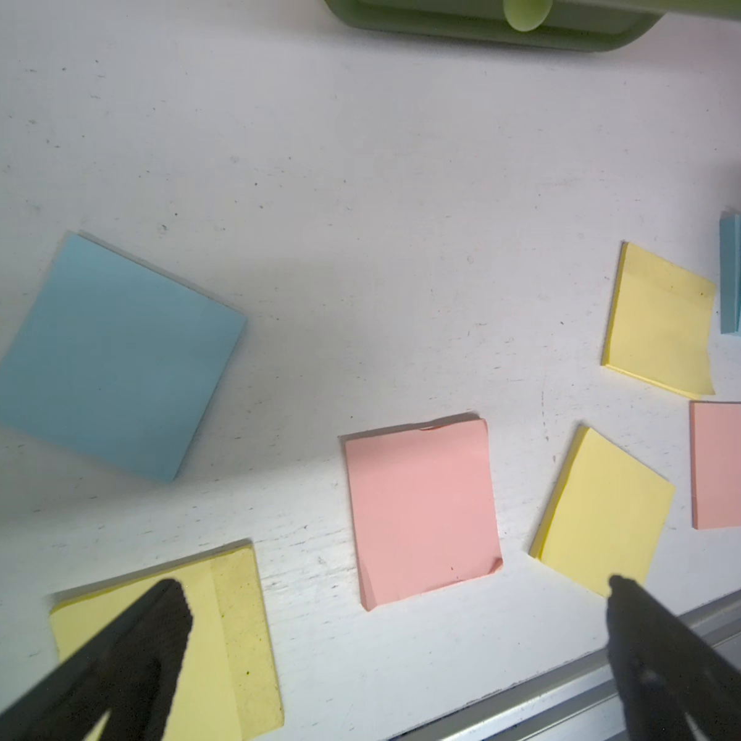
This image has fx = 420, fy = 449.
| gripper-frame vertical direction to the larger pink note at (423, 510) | Down. |
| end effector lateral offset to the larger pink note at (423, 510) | Right by 0.3 inches. |
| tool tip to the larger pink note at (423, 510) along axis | 3.7 inches. |
